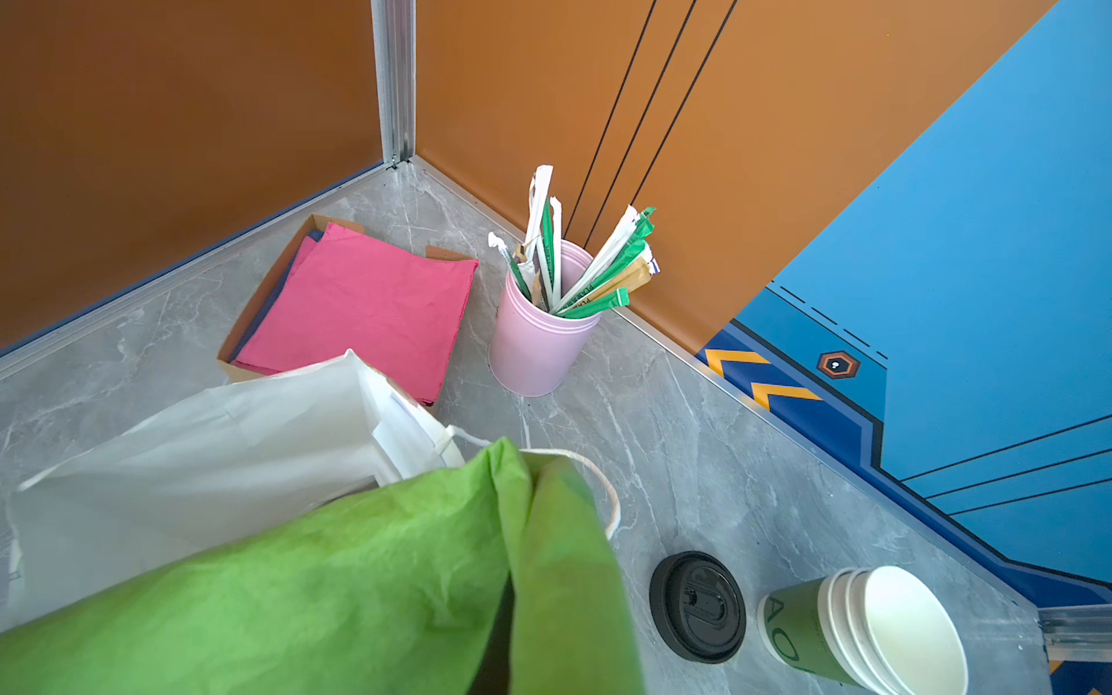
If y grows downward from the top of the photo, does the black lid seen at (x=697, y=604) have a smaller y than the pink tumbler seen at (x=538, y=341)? no
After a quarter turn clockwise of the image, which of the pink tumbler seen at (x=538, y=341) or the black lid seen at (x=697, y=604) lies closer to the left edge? the black lid
